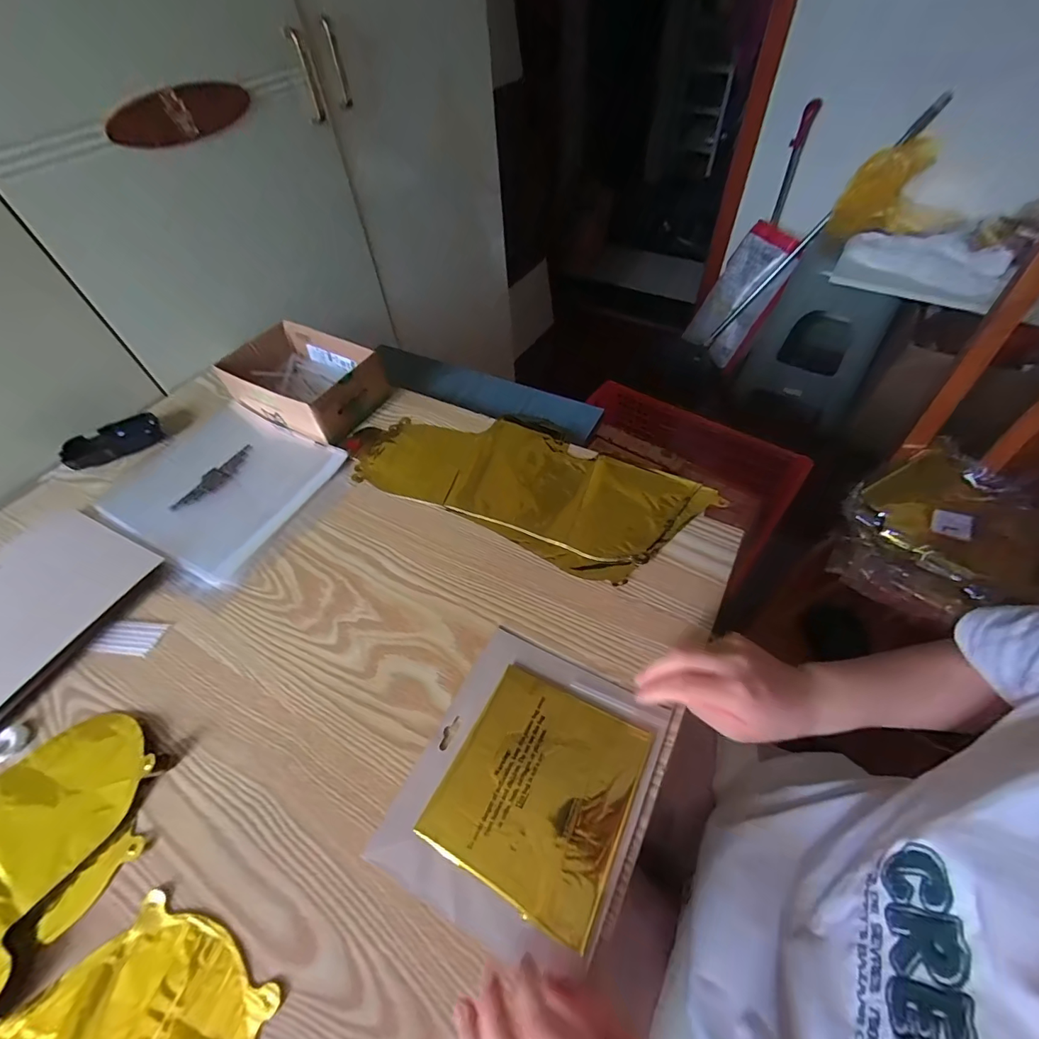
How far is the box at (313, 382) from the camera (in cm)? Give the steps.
Opposite edges: (235, 349), (376, 409)
Physical span ≈ 21.0 cm
Span in the image = sqrt((376 - 235)^2 + (409 - 349)^2) = 153 px
Focal length ≈ 450 px
Distance = focal length * physical span / span in the image = 450 * 21.0 / 153 = 61.8 cm
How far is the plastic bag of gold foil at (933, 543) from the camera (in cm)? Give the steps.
Opposite edges: (829, 559), (1038, 558)
Physical span ≈ 32.8 cm
Span in the image = sqrt((1038 - 829)^2 + (559 - 558)^2) = 209 px
Distance = focal length * physical span / span in the image = 450 * 32.8 / 209 = 70.6 cm
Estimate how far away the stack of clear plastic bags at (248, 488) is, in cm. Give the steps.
Opposite edges: (95, 508), (345, 454)
Physical span ≈ 31.3 cm
Span in the image = sqrt((345 - 95)^2 + (508 - 454)^2) = 256 px
Distance = focal length * physical span / span in the image = 450 * 31.3 / 256 = 55.0 cm
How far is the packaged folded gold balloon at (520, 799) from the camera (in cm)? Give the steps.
Opposite edges: (610, 681), (463, 930)
Physical span ≈ 22.1 cm
Span in the image = sqrt((610 - 463)^2 + (930 - 681)^2) = 289 px
Distance = focal length * physical span / span in the image = 450 * 22.1 / 289 = 34.4 cm
